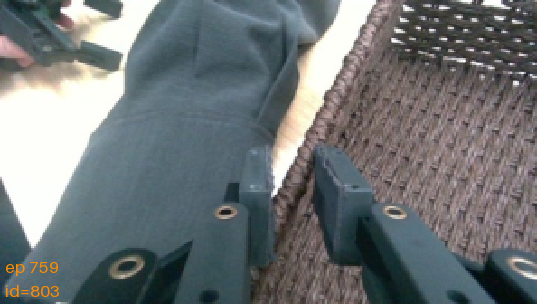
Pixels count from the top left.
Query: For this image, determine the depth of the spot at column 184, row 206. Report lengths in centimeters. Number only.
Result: 17.2
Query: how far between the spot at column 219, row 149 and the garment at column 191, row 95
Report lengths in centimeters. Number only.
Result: 4.1
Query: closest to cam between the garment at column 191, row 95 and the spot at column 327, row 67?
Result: garment at column 191, row 95
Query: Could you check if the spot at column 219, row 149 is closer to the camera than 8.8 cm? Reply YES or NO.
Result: NO
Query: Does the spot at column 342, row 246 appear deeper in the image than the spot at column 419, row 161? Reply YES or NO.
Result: NO
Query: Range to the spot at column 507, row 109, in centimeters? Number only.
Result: 20.6
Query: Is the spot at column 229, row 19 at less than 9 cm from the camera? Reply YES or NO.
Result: NO
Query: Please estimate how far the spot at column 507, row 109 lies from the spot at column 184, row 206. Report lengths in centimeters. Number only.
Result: 24.5
